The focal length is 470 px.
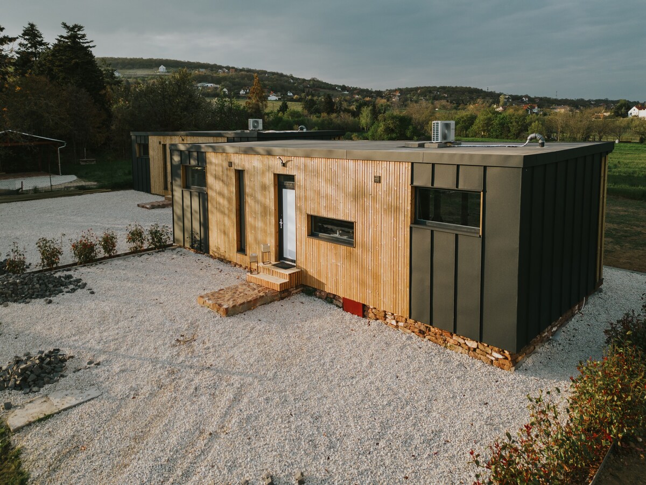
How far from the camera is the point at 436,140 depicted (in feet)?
28.4

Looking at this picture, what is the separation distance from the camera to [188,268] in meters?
10.6

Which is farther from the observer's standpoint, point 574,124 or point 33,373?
point 574,124

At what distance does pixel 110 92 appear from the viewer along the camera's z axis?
41.4 m

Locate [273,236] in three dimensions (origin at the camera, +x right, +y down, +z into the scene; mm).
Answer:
(-979, -123, 9414)

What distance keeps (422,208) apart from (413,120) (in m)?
34.8

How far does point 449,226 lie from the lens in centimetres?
656

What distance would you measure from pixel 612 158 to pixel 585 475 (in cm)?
3377

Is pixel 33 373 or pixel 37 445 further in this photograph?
pixel 33 373

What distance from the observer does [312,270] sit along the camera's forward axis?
8719mm

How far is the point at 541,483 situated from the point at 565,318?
4.63m

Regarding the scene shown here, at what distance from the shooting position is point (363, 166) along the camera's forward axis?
7535 millimetres

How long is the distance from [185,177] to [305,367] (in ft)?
23.8

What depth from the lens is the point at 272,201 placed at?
30.3ft

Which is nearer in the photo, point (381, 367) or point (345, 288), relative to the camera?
point (381, 367)

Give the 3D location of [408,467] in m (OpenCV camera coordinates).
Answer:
(0.81, 2.12, 4.47)

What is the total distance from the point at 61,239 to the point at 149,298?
20.1ft

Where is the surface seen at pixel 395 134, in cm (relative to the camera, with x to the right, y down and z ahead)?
(493, -731, 3222)

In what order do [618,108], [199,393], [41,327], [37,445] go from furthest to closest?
[618,108] → [41,327] → [199,393] → [37,445]

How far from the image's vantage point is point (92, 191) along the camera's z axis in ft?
72.6

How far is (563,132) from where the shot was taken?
133 ft

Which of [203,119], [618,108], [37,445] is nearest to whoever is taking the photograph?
[37,445]

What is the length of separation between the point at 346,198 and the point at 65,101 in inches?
1212
